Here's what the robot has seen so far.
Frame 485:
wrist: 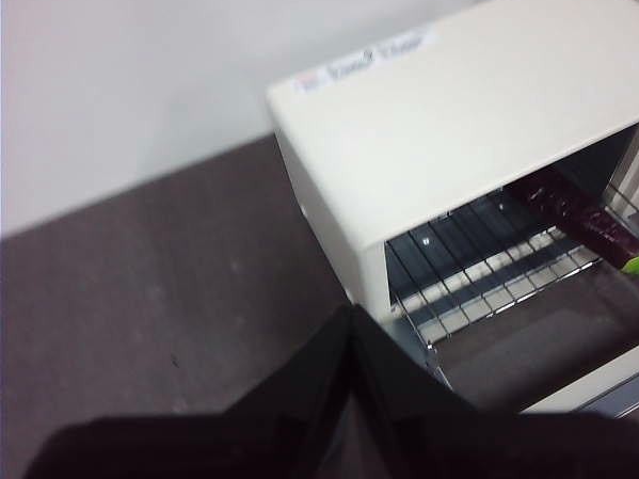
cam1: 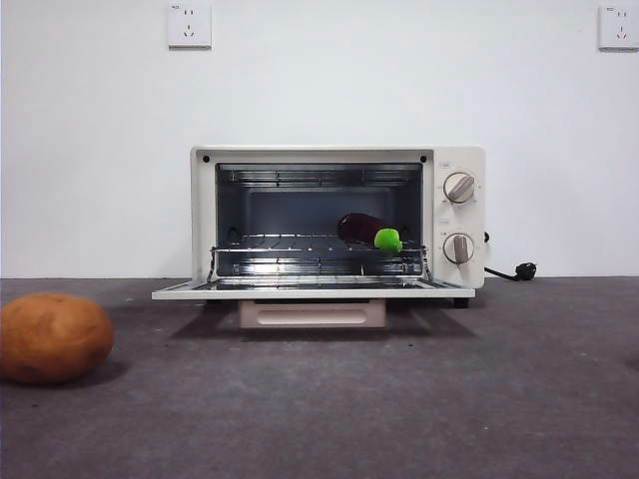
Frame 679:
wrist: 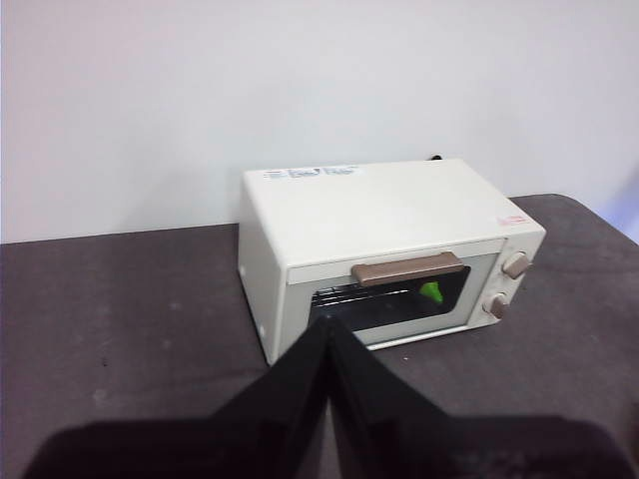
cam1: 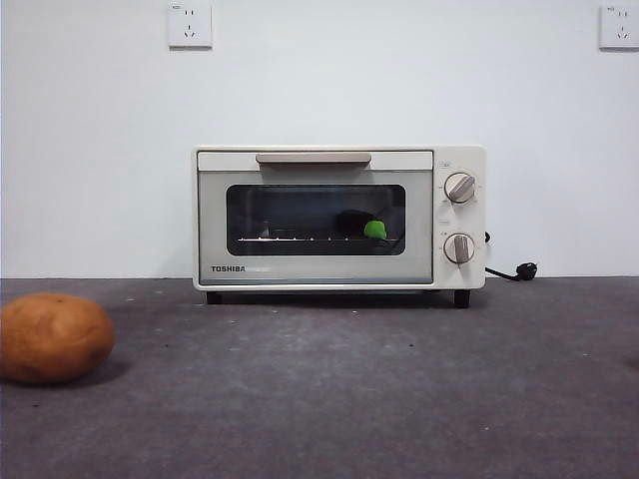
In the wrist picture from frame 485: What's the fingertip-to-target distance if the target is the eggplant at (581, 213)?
About 0.381 metres.

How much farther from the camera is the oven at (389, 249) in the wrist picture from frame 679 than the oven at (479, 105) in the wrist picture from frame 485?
0.111 metres.

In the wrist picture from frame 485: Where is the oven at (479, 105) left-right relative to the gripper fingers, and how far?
0.106 metres to the right.

